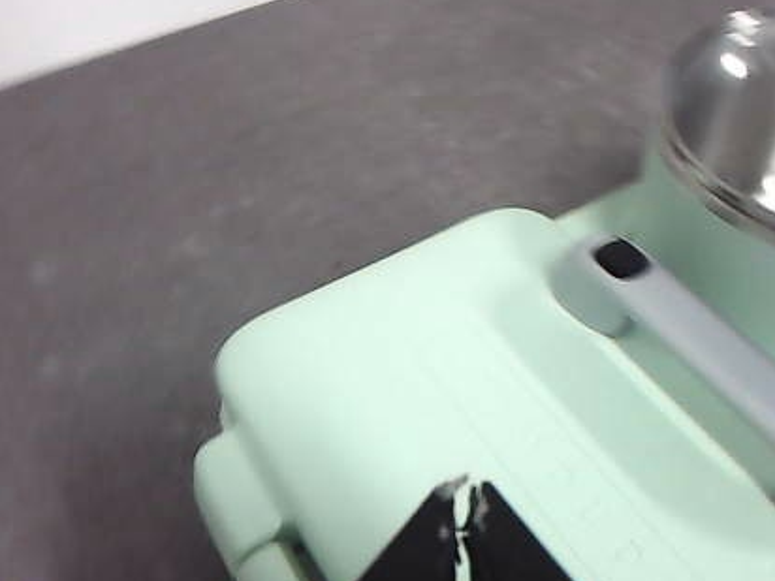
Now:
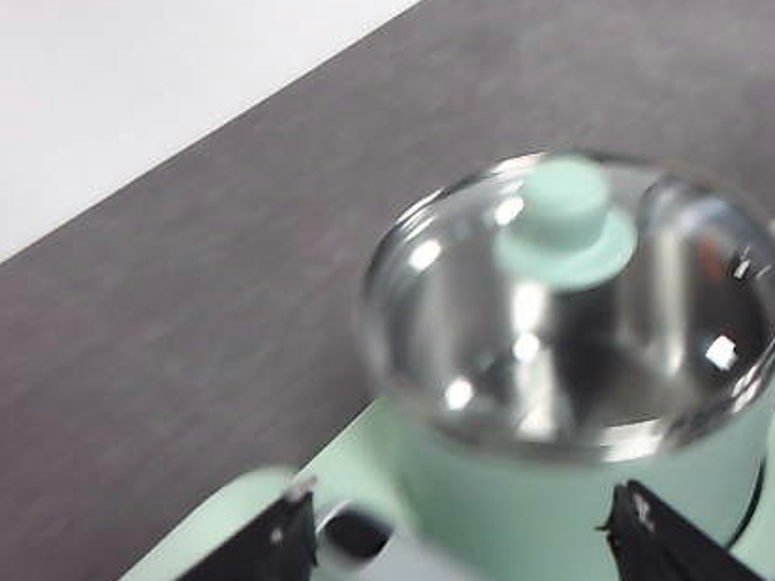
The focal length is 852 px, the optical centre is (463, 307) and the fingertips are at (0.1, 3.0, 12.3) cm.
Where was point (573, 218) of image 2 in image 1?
out of view
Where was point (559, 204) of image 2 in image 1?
out of view
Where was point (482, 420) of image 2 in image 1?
[751, 198]
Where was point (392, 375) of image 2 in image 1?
[676, 147]
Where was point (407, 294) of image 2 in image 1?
[708, 89]
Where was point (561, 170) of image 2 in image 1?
out of view
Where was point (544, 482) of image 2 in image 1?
out of view
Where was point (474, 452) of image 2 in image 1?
[738, 218]
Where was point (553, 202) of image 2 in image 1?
out of view
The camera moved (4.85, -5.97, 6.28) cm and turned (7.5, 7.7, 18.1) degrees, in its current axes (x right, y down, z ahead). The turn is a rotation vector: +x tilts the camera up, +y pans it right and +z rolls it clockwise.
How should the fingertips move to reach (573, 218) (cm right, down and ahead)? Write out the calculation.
Same point in image 1: out of view, so can't triangulate
Depth by eye: about 28.7 cm
Right of the camera = (x - centre x) * depth / focal length = (573 - 463) * 28.7 / 852 = 3.7 cm
Down from the camera = (y - centre y) * depth / focal length = (218 - 307) * 28.7 / 852 = -3.0 cm
From the fingertips = (right, down, depth) - fingertips = (3.7, -3.0, 28.7) - (0.1, 3.0, 12.3) = (3.6, -6.0, 16.4) cm
Between the fingers? no
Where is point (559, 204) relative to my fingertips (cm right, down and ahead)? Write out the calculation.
Same point in image 1: out of view, so can't triangulate
Depth by eye: about 29.0 cm
Right of the camera = (x - centre x) * depth / focal length = (559 - 463) * 29.0 / 852 = 3.3 cm
Down from the camera = (y - centre y) * depth / focal length = (204 - 307) * 29.0 / 852 = -3.5 cm
From the fingertips = (right, down, depth) - fingertips = (3.3, -3.5, 29.0) - (0.1, 3.0, 12.3) = (3.2, -6.5, 16.7) cm
Between the fingers? no
